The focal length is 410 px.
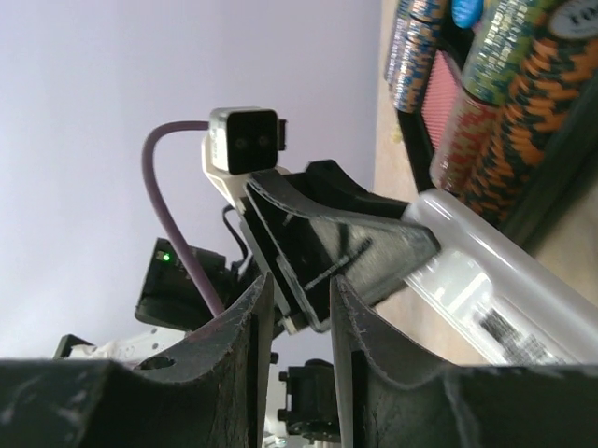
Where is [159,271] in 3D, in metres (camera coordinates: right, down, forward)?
(-0.094, 0.032, 0.276)

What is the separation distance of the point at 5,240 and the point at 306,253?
78.5 cm

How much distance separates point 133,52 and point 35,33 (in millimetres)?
164

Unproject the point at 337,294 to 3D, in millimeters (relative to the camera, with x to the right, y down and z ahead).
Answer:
(12, 21, 121)

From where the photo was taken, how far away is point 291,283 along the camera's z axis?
227mm

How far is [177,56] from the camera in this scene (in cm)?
71.2

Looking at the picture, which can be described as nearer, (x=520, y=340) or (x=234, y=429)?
(x=234, y=429)

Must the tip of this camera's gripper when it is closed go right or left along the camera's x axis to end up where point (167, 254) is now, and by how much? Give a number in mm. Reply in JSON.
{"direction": "left", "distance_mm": 92}

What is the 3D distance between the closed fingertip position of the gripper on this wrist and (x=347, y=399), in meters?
0.07

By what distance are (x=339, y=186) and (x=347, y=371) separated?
0.17 metres

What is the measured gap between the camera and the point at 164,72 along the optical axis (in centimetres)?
71.7

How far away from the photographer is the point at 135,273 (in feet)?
2.62

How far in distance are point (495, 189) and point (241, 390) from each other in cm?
18.1

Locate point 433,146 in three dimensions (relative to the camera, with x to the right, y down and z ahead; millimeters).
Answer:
(117, -68, 348)

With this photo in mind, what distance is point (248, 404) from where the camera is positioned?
8.3cm

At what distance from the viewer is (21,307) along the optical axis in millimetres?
808

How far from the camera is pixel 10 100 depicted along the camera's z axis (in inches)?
28.42

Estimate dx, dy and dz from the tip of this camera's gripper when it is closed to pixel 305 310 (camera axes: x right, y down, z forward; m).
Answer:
(0.002, 0.026, 0.073)

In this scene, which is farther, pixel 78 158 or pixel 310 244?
pixel 78 158

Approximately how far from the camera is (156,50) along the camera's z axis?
71.0 cm

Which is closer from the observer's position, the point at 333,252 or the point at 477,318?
the point at 477,318

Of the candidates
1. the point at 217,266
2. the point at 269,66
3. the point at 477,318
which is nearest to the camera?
the point at 477,318

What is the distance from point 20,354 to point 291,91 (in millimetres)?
754

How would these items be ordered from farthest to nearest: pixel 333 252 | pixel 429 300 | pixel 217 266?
pixel 217 266 → pixel 333 252 → pixel 429 300

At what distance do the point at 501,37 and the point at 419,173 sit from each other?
0.514 feet

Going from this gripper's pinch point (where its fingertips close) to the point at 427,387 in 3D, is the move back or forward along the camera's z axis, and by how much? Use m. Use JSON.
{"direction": "back", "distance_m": 0.109}

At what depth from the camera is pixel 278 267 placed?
23.9 centimetres
